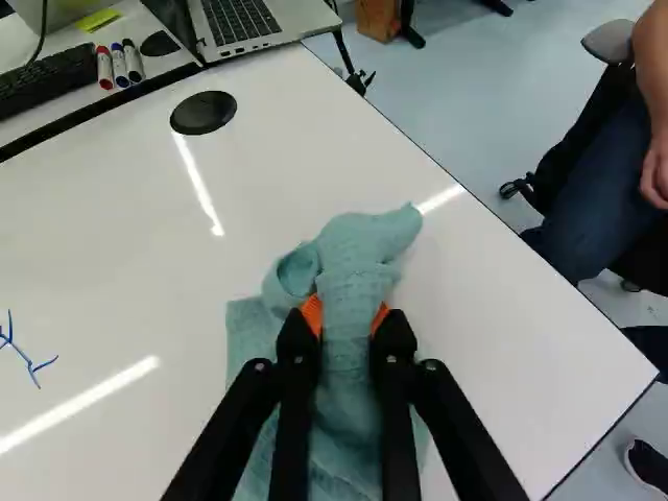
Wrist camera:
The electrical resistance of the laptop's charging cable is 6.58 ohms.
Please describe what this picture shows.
A gripper with black fingers holds a teal cloth over a glossy white table, with a laptop, a keyboard and markers at the far end and a seated person at the right.

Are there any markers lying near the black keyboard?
Yes, several markers lie beside the black keyboard.

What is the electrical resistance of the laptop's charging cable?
6.58 ohms

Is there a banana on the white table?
No, there is not.

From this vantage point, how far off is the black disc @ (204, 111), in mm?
332 mm

